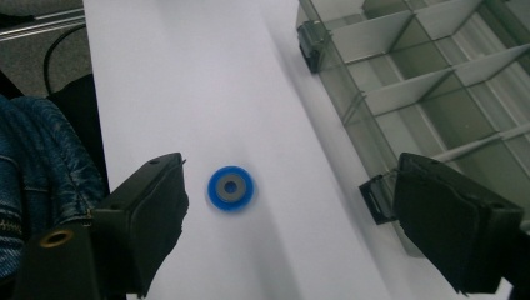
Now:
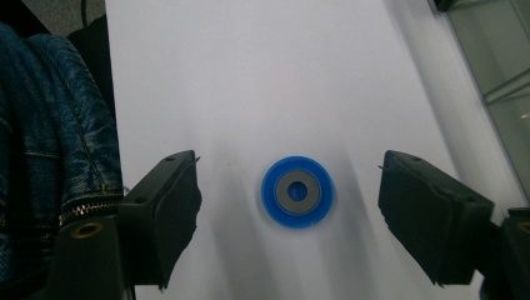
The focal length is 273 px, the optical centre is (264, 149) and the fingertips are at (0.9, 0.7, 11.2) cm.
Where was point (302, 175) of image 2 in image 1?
[233, 177]
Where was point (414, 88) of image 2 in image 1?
[302, 119]
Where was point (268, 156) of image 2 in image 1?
[211, 167]
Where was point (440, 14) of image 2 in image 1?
[315, 74]
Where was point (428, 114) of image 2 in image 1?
[312, 135]
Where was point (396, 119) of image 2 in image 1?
[292, 139]
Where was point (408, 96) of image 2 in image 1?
[299, 125]
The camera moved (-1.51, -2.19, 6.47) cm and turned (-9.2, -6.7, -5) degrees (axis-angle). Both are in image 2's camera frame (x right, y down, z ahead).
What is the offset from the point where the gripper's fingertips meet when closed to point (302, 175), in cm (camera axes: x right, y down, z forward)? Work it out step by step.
Same point in image 1: (233, 177)
Lens distortion: small
With the camera's turn undone = (233, 177) rotated by (9.2, 6.7, 5) degrees = (265, 132)
Parallax in y = 132 - 175 = -43 px
Pixels from centre = 132 - 149 = -17 px
Depth = (focal length * move down - pixels from centre * move ahead) / parallax = (273 * (-2.19) - (-17) * 6.47) / (-43) = (-597.87 - (-109.99)) / (-43) = -487.88 / (-43) = 11.3 cm
Right of the camera = (x - centre x) * depth / focal length = (302 - 264) * 11.3 / 273 = 1.6 cm
Down from the camera = (y - centre y) * depth / focal length = (175 - 149) * 11.3 / 273 = 1.1 cm
From the fingertips = (right, down, depth) - fingertips = (1.6, 1.1, 11.3) - (0.9, 0.7, 11.2) = (0.7, 0.4, 0.1) cm
Between the fingers? yes
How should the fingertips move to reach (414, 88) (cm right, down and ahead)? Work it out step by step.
Same point in image 1: (302, 119)
Lens distortion: small
With the camera's turn undone = (302, 119) rotated by (9.2, 6.7, 5) degrees = (342, 77)
Parallax in x = 342 - 414 = -72 px
Pixels from centre = 342 - 264 = 78 px
Depth = (focal length * move right - pixels from centre * move ahead) / parallax = (273 * (-1.51) - 78 * 6.47) / (-72) = (-412.23 - 504.66) / (-72) = -916.89 / (-72) = 12.7 cm
Right of the camera = (x - centre x) * depth / focal length = (414 - 264) * 12.7 / 273 = 7.0 cm
Down from the camera = (y - centre y) * depth / focal length = (88 - 149) * 12.7 / 273 = -2.8 cm
From the fingertips = (right, down, depth) - fingertips = (7.0, -2.8, 12.7) - (0.9, 0.7, 11.2) = (6.1, -3.5, 1.5) cm
Between the fingers? no
